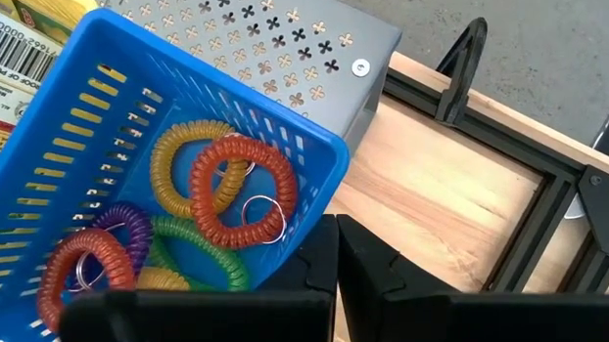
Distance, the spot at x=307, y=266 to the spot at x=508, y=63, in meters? approx 1.338 meters
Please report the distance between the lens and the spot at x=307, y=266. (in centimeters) That's 6.7 centimeters.
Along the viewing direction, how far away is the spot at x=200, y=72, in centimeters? Roughly 11.3 centimeters.
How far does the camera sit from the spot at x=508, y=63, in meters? It's 1.115 meters away.
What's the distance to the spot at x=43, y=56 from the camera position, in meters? I'd say 0.135 meters.
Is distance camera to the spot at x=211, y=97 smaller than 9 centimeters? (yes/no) No
